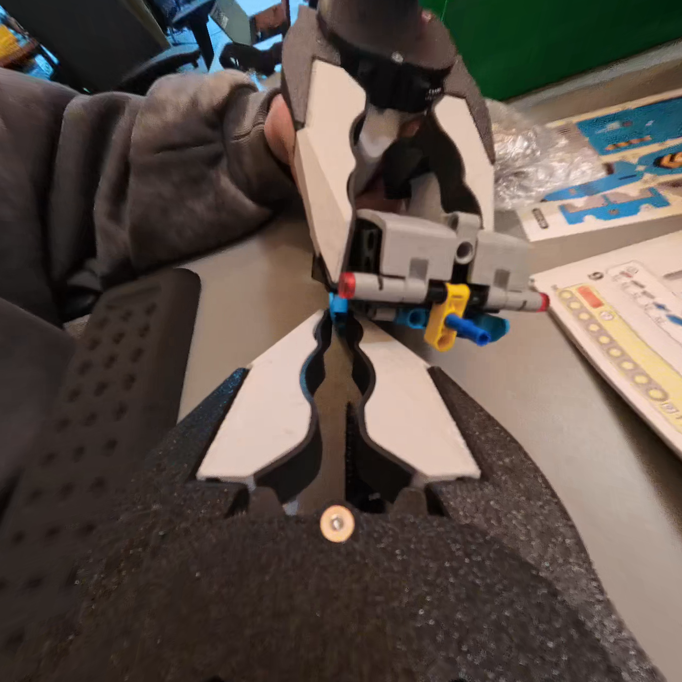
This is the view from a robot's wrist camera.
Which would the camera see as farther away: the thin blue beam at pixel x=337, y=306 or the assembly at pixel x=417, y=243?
thin blue beam
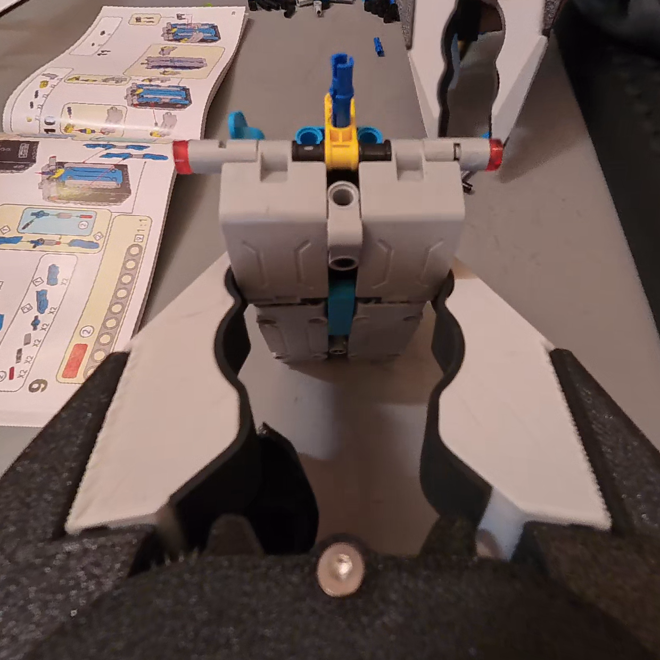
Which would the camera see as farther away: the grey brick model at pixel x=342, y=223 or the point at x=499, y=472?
grey brick model at pixel x=342, y=223
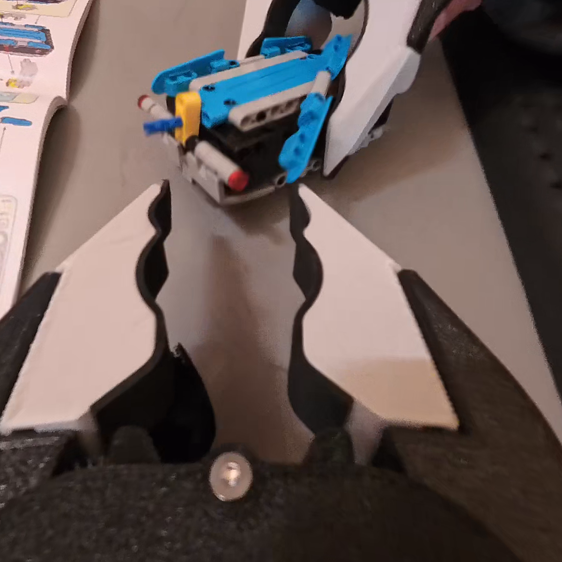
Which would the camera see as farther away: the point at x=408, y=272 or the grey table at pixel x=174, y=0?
grey table at pixel x=174, y=0
